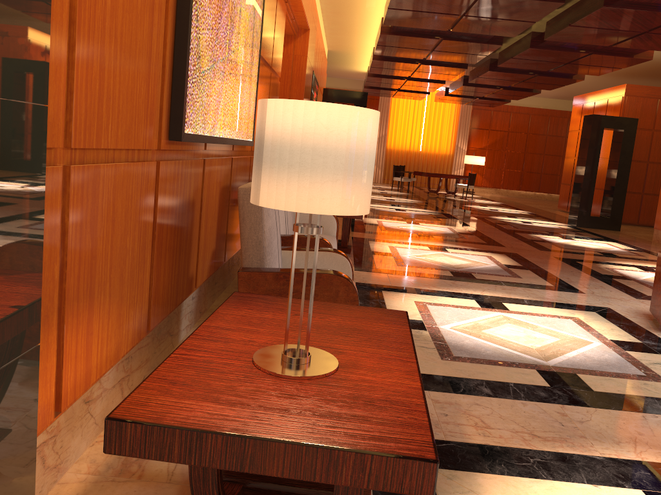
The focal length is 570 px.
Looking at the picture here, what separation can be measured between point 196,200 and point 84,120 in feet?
4.70

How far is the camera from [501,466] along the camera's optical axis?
223 cm

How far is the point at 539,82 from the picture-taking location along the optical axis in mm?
13917

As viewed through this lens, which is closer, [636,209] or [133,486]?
[133,486]

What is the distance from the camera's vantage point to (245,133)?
4.11 m

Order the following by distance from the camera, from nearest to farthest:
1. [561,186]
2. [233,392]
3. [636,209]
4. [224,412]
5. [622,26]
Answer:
[224,412] → [233,392] → [622,26] → [636,209] → [561,186]

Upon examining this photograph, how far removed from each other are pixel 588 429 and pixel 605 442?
116 millimetres

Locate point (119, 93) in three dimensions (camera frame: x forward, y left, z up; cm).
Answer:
(193, 71, 44)

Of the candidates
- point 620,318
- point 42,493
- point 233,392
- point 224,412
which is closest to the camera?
point 224,412

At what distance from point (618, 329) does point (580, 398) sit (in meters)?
1.73

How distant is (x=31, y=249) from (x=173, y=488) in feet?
3.24

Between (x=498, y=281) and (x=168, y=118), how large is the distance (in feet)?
13.9

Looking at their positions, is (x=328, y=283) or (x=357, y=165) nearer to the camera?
(x=357, y=165)

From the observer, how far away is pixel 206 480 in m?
1.42

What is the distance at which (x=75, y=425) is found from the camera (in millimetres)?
1956

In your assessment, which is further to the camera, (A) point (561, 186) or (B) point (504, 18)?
(A) point (561, 186)

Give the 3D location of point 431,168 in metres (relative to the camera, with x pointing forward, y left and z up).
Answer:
(24.12, -4.26, 2.37)

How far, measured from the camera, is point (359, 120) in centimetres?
145

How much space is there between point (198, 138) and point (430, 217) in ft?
30.6

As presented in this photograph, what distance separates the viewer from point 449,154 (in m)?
24.0

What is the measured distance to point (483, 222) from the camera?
38.9ft

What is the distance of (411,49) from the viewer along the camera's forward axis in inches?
443

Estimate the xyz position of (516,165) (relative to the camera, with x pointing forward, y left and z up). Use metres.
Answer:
(24.07, -7.81, 2.47)
